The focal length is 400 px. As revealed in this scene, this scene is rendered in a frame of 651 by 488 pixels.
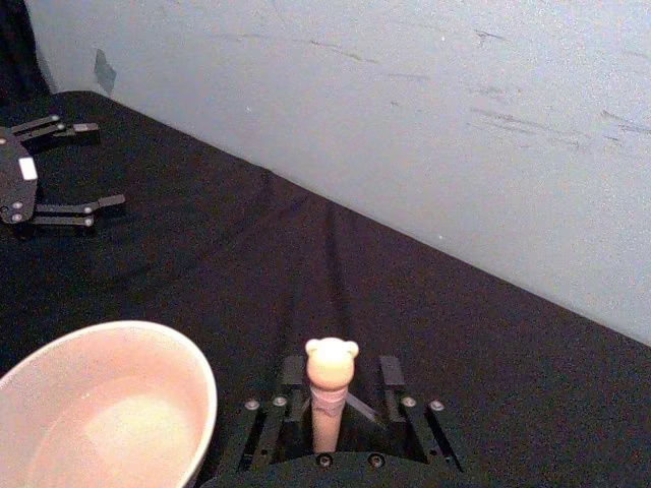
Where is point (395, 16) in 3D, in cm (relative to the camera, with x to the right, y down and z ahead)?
(6.4, -20.3, 35.5)

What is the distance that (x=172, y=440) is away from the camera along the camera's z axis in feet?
0.875

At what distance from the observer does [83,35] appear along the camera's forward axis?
0.648 m

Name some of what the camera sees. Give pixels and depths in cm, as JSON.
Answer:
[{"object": "stirring spoon", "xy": [331, 391], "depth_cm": 14.2}]

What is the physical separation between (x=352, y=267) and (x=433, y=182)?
0.123 m

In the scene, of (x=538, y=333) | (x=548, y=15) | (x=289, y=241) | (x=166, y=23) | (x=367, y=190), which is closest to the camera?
(x=548, y=15)

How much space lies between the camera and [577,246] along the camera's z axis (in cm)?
36.5

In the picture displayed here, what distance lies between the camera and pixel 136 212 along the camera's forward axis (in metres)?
0.464

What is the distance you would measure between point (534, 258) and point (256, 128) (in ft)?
1.199

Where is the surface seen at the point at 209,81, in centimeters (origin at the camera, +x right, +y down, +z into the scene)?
(-15.3, -21.8, 53.5)

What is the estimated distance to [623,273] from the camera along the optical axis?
1.161 ft

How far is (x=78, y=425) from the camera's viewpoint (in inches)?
10.44

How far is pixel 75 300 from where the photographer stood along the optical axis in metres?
0.362

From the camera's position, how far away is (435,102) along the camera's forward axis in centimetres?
37.3

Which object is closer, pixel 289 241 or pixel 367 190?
pixel 289 241

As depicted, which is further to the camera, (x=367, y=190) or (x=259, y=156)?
(x=259, y=156)

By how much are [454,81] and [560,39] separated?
0.085 meters

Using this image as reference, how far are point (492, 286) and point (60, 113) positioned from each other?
0.693 meters
